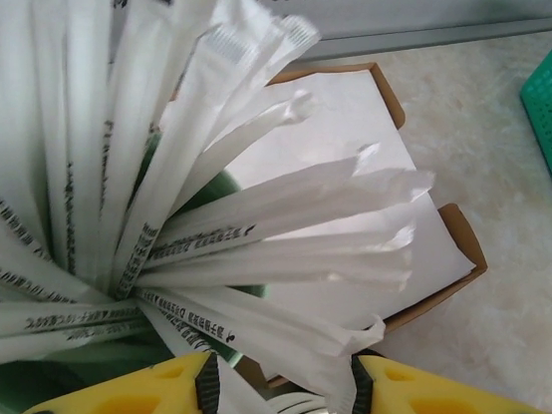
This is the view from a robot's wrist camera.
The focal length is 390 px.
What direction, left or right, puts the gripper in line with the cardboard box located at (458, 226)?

right

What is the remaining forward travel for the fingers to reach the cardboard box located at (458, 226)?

0.230 metres

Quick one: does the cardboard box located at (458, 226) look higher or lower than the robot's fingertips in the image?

higher

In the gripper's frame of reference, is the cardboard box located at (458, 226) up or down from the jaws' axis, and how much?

down by 0.070 metres

